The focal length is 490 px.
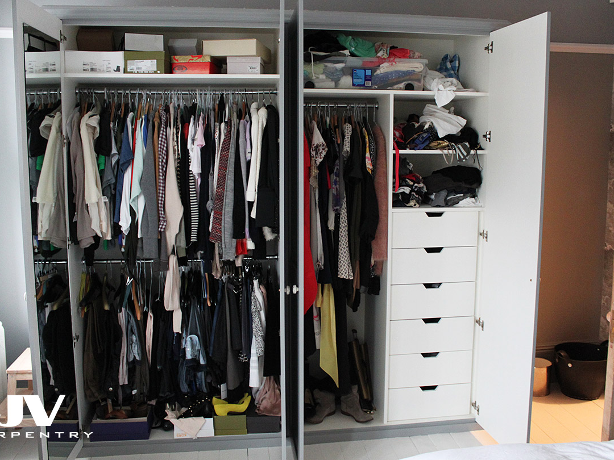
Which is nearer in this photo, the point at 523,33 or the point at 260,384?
the point at 523,33

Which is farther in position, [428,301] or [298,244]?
[428,301]

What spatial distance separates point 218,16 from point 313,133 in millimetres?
756

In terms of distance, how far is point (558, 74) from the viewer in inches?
136

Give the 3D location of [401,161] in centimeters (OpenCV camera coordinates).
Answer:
(55, -40, 290)

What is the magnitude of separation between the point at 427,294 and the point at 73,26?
8.14 feet

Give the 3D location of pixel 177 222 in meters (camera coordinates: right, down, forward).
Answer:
(-0.68, -0.04, 2.56)

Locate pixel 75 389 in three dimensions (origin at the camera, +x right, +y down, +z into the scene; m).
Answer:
(-1.22, 0.85, 2.57)

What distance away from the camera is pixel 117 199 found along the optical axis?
8.36ft

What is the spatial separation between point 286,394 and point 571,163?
8.32 ft

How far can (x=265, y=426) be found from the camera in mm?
2822

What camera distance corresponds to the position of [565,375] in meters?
3.38

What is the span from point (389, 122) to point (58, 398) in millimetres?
2227

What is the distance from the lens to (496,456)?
1540 mm

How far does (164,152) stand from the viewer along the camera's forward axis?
2554 millimetres

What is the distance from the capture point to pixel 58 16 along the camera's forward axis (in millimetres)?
2437

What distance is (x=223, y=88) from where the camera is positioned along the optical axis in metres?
2.85

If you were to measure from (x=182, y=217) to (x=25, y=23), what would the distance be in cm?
112

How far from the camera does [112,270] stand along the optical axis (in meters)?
2.98

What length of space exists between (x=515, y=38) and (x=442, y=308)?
58.0 inches
